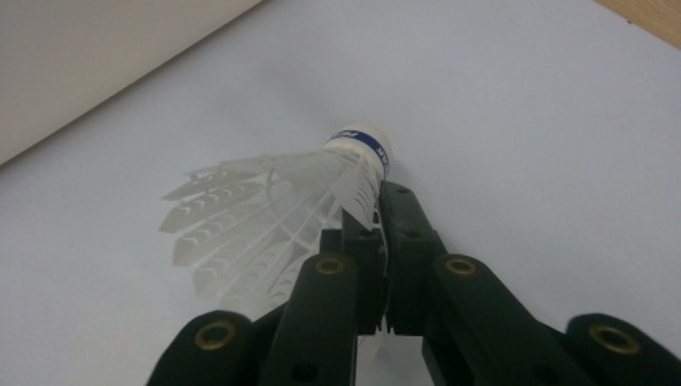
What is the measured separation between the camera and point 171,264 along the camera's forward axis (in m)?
0.139

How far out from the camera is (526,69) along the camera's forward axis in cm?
19.0

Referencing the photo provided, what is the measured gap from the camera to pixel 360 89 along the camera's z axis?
17.8 centimetres

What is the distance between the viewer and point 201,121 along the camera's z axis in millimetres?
164

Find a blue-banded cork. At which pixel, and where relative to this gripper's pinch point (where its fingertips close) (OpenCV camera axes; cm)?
(362, 145), offset (0.0, -2.5, 2.9)

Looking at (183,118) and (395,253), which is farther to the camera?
(183,118)

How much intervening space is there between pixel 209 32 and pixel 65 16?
0.064 m

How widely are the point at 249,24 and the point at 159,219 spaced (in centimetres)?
11.4

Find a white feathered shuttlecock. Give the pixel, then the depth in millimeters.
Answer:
(265,211), 152 millimeters

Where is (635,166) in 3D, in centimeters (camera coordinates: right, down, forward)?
(14.6, -1.3, 17.1)

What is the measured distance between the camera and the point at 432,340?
75mm

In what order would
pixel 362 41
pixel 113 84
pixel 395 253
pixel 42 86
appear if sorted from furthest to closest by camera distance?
1. pixel 362 41
2. pixel 113 84
3. pixel 42 86
4. pixel 395 253

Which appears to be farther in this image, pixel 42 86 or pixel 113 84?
pixel 113 84

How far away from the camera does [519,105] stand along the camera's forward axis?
0.181 metres

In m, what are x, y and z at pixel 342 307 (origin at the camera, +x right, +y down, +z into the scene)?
(0.001, 0.021, 0.063)

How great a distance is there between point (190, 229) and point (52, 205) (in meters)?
0.059

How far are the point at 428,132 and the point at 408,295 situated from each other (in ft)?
0.355

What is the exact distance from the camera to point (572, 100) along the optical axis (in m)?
0.184

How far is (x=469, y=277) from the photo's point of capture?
2.76 inches
